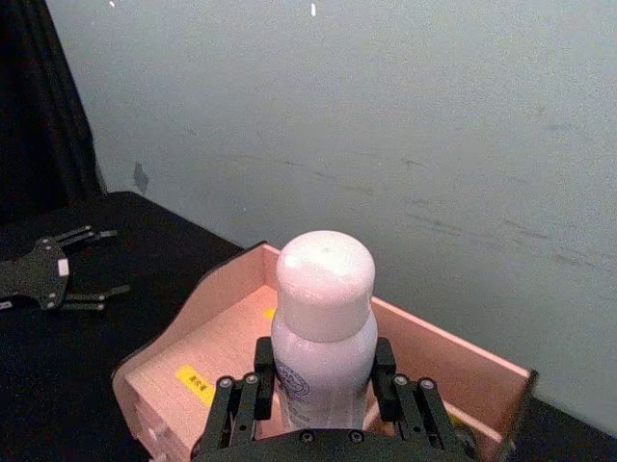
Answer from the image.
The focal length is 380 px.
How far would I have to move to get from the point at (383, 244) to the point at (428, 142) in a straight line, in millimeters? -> Somewhere around 139 millimeters.
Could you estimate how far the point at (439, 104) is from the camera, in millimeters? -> It's about 357 millimeters away.
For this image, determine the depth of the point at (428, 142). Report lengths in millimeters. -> Roughly 379 millimeters from the viewpoint.
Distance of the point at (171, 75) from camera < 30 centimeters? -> No.
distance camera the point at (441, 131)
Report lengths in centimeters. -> Somewhere near 36.6 centimeters.
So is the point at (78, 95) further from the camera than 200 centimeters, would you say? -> No.
